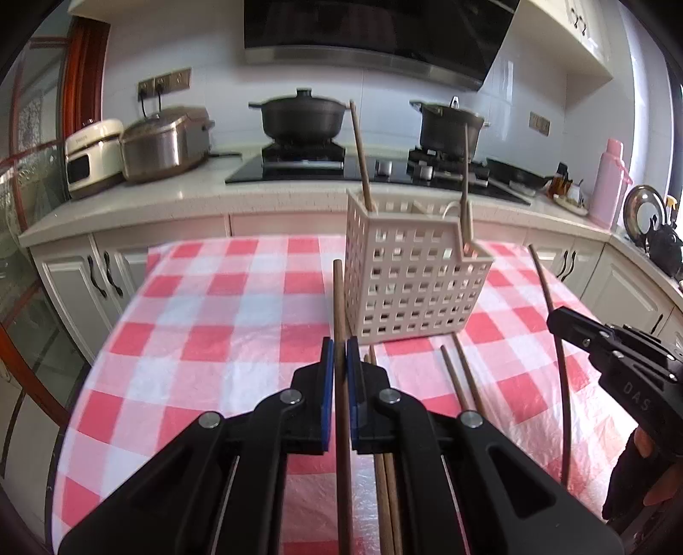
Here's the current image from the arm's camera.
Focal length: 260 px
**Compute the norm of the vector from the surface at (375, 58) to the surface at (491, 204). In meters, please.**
Around 0.66 meters.

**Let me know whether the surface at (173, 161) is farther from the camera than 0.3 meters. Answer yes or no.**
Yes.

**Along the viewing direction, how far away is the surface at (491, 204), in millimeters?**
Around 508 millimeters.

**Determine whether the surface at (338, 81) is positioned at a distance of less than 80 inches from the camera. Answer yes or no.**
Yes.

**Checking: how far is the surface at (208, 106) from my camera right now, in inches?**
Around 30 inches.

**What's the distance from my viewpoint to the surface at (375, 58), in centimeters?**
Around 67 centimeters.

